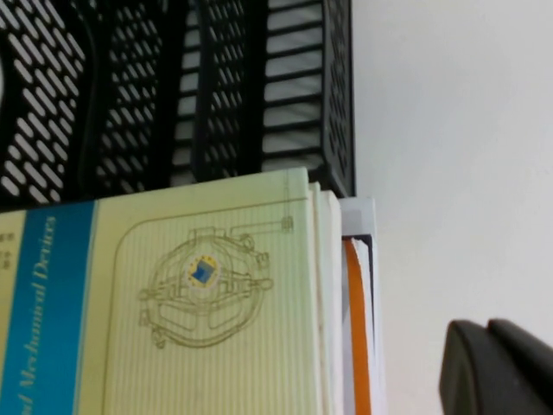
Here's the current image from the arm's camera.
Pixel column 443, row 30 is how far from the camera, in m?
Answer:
The depth is 0.471 meters.
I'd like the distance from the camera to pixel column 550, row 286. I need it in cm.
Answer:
About 38.0 centimeters from the camera.
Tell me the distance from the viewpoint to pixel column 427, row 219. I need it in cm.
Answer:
Its depth is about 42.4 centimeters.
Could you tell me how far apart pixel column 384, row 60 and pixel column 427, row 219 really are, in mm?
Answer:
My estimate is 158 millimeters.
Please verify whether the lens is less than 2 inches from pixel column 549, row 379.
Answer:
Nope
